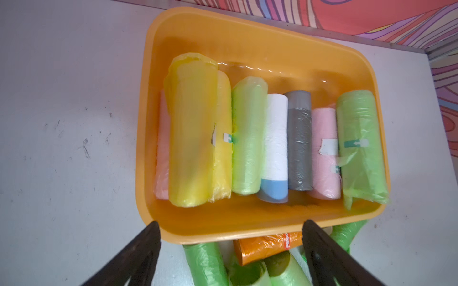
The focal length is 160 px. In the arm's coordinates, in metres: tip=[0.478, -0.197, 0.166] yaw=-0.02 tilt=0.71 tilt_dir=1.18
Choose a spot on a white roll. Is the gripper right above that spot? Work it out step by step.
White roll: at (272, 193)
Spot straight below the gripper: (199, 196)
Offset right in the image: about 0.094 m
Offset up in the image: about 0.006 m
Image right, in the arm's axes = (cos(yaw), sin(yaw)) = (cos(-0.02), sin(-0.02)) = (1.000, -0.020)
Image up, in the arm's axes = (-sin(yaw), cos(yaw)) = (0.020, 1.000)
Move = offset right * image right + offset up * image up = 0.094 * (1.000, -0.020) + 0.006 * (0.020, 1.000) = (0.094, 0.004) m
New position = tip + move = (0.478, -0.197) + (0.094, 0.004) = (0.572, -0.193) m
Distance to move = sqrt(0.094^2 + 0.004^2) = 0.094 m
Lined up (within 0.02 m)? 0.094 >= 0.02, so no
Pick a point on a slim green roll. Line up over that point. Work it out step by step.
Slim green roll: at (358, 128)
Spot straight below the gripper: (199, 196)
Offset right in the image: about 0.205 m
Offset up in the image: about 0.088 m
Image right, in the arm's axes = (cos(yaw), sin(yaw)) = (cos(-0.02), sin(-0.02)) = (1.000, -0.020)
Image up, in the arm's axes = (-sin(yaw), cos(yaw)) = (0.020, 1.000)
Move = offset right * image right + offset up * image up = 0.205 * (1.000, -0.020) + 0.088 * (0.020, 1.000) = (0.207, 0.084) m
New position = tip + move = (0.478, -0.197) + (0.207, 0.084) = (0.685, -0.113) m
Distance to move = sqrt(0.207^2 + 0.084^2) = 0.223 m
Already lined up (within 0.02 m)? 0.223 >= 0.02, so no
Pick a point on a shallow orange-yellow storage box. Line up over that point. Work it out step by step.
Shallow orange-yellow storage box: at (296, 61)
Spot straight below the gripper: (199, 196)
Offset right in the image: about 0.149 m
Offset up in the image: about 0.205 m
Image right, in the arm's axes = (cos(yaw), sin(yaw)) = (cos(-0.02), sin(-0.02)) = (1.000, -0.020)
Image up, in the arm's axes = (-sin(yaw), cos(yaw)) = (0.020, 1.000)
Move = offset right * image right + offset up * image up = 0.149 * (1.000, -0.020) + 0.205 * (0.020, 1.000) = (0.153, 0.202) m
New position = tip + move = (0.478, -0.197) + (0.153, 0.202) = (0.631, 0.005) m
Distance to move = sqrt(0.153^2 + 0.202^2) = 0.253 m
Already lined up (within 0.02 m)? 0.253 >= 0.02, so no
